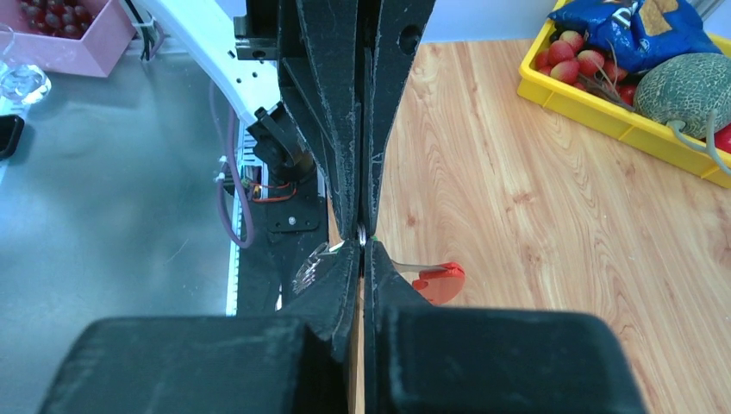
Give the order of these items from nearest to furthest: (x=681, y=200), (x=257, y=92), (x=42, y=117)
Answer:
(x=257, y=92)
(x=681, y=200)
(x=42, y=117)

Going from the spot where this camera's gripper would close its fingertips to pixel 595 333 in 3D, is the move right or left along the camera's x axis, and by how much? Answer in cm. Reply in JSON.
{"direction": "right", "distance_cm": 2.7}

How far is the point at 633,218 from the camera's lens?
1.722 feet

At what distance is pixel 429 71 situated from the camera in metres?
0.639

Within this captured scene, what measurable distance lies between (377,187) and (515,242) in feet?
1.375

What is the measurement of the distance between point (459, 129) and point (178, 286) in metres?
0.464

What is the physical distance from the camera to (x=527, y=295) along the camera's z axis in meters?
0.476

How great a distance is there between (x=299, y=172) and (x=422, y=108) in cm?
23.9

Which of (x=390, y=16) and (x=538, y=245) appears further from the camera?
(x=538, y=245)

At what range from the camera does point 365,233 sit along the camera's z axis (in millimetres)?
152

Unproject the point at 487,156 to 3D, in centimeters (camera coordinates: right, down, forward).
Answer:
(19.2, -7.4, 56.6)

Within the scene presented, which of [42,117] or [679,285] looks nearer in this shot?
[679,285]

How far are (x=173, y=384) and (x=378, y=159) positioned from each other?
4.56 inches

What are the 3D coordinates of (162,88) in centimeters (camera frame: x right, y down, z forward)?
(-33.2, -19.4, 61.2)

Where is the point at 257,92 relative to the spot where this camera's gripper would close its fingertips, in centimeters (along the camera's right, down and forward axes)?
(-10.7, -14.0, 25.2)

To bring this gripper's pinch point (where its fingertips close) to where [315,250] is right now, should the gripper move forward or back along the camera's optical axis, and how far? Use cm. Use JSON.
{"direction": "forward", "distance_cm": 32.7}

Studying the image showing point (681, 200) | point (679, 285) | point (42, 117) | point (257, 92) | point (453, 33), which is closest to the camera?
point (257, 92)

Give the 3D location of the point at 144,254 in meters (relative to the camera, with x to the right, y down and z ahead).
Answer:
(-0.289, 0.066, 0.488)

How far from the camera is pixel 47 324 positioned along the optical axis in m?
0.449

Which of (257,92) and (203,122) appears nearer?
(257,92)

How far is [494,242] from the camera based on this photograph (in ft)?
1.661

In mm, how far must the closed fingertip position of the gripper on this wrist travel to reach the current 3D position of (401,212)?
379

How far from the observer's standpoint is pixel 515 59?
2.149 feet

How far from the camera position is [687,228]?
52.0 cm

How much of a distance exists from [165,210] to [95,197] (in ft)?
0.350

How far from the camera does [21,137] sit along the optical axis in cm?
56.4

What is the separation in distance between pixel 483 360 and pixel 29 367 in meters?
0.588
